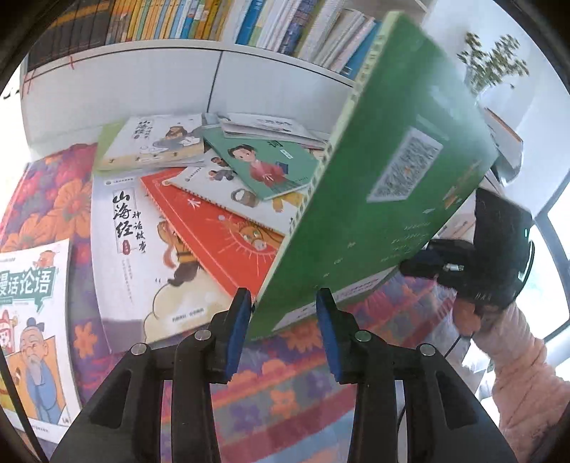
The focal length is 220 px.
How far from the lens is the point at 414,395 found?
0.050 meters

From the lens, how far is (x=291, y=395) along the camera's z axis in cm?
16.3

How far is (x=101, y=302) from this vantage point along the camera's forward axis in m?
0.141

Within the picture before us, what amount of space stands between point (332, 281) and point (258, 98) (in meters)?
0.485

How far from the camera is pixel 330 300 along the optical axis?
0.104 metres

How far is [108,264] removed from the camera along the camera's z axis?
165 mm

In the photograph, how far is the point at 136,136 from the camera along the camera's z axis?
28.9 cm

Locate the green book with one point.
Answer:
[385, 185]

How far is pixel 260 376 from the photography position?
0.166 meters

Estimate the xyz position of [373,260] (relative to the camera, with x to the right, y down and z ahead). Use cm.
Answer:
(6.4, 1.6, 14.6)

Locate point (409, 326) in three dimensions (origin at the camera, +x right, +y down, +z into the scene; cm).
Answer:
(18.0, 12.6, 25.5)

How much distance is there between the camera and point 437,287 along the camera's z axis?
32.6 centimetres

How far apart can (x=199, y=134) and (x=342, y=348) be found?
1.207ft

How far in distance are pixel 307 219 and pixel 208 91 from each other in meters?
0.474

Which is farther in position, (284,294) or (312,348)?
(312,348)

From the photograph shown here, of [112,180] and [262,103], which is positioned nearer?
[112,180]

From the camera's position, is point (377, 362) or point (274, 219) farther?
point (274, 219)

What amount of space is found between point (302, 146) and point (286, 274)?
1.223 feet
